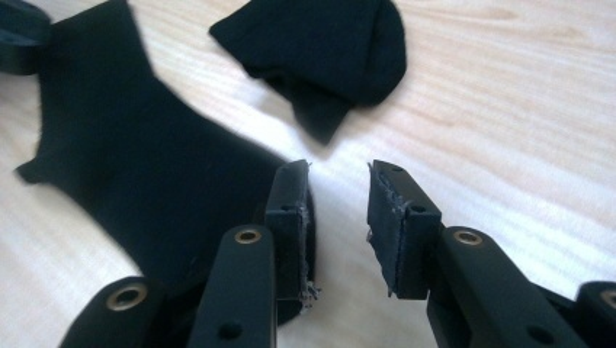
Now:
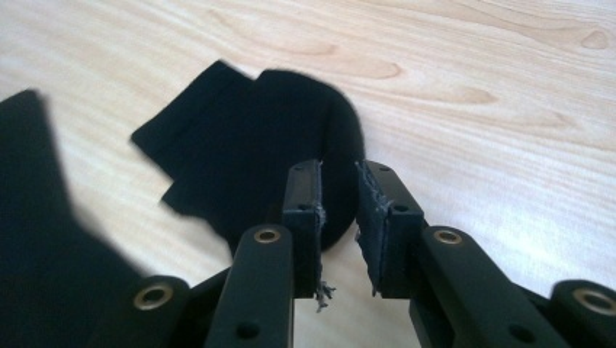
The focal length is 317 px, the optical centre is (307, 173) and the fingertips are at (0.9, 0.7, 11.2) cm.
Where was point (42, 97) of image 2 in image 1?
[130, 6]
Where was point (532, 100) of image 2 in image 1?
[547, 17]
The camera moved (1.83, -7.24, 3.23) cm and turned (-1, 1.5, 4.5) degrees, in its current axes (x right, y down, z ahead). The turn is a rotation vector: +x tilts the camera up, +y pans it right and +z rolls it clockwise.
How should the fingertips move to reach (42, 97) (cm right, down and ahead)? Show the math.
In image 1: (130, 6)
Lens distortion: small
Without the rotation = (130, 6) rotated by (1, -1.5, -4.5) degrees = (104, 11)
Shift in y = 11 - 97 = -86 px
Pixels from centre = 11 - 173 = -162 px
Depth = (focal length * move down - pixels from centre * move ahead) / shift = (317 * (-7.24) - (-162) * 3.23) / (-86) = (-2295.08 - (-523.26)) / (-86) = -1771.82 / (-86) = 20.6 cm
Right of the camera ~ -17.4 cm
Down from the camera ~ -5.0 cm
From the fingertips = (right, down, depth) - fingertips = (-17.4, -5.0, 20.6) - (0.9, 0.7, 11.2) = (-18.3, -5.7, 9.4) cm
Between the fingers? no
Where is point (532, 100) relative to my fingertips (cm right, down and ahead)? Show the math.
In image 1: (547, 17)
Lens distortion: small
Without the rotation = (547, 17) rotated by (1, -1.5, -4.5) degrees = (523, -5)
Shift in y = -5 - 100 = -105 px
Pixels from centre = -5 - 173 = -178 px
Depth = (focal length * move down - pixels from centre * move ahead) / shift = (317 * (-7.24) - (-178) * 3.23) / (-105) = (-2295.08 - (-574.94)) / (-105) = -1720.14 / (-105) = 16.4 cm
Right of the camera ~ 11.8 cm
Down from the camera ~ -3.8 cm
From the fingertips = (right, down, depth) - fingertips = (11.8, -3.8, 16.4) - (0.9, 0.7, 11.2) = (10.9, -4.5, 5.2) cm
Between the fingers? no
